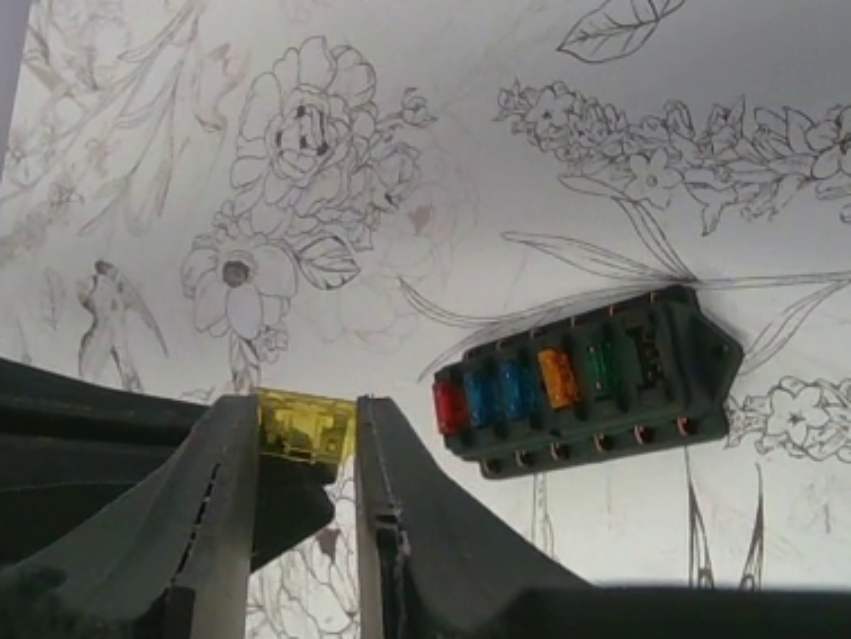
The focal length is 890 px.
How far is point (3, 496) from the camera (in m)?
0.143
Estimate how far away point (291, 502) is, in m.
0.155
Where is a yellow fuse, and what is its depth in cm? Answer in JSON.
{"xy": [300, 426], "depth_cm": 14.5}
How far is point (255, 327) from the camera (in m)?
0.465
